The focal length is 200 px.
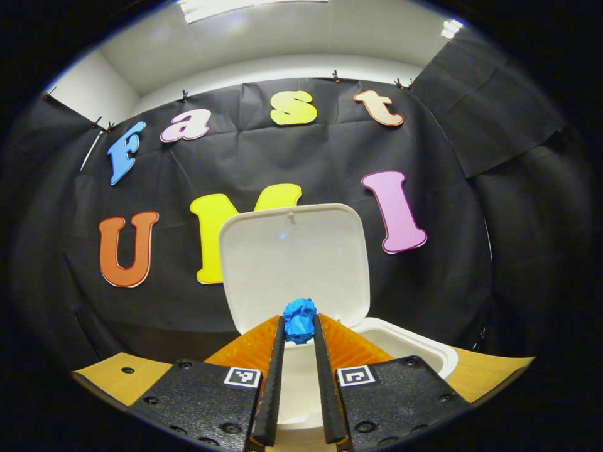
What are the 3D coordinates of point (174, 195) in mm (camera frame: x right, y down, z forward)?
(-406, -113, 543)

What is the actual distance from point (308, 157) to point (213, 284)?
21.86 inches

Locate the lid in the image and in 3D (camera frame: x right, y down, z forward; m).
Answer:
[294,264], at (-0.008, 0.050, 0.227)

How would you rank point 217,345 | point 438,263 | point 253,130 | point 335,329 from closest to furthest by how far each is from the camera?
point 335,329 → point 217,345 → point 438,263 → point 253,130

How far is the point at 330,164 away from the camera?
26.27 inches

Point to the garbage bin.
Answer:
[404,342]

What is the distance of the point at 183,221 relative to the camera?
52.2 cm

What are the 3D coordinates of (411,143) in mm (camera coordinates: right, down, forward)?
(436, -376, 649)

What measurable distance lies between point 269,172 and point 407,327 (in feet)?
2.39

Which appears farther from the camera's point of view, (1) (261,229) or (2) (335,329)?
(1) (261,229)

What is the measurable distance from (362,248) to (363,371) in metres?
0.19

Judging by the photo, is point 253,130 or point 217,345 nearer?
point 217,345

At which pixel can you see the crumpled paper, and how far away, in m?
(300, 319), 0.130 m

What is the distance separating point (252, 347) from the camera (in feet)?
0.29

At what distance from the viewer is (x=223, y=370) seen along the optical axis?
58mm

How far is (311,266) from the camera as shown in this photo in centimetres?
22.9

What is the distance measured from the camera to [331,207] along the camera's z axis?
0.23 metres

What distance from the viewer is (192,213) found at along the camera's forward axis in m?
0.54

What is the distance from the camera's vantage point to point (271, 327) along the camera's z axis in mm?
117

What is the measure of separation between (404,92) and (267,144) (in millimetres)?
767
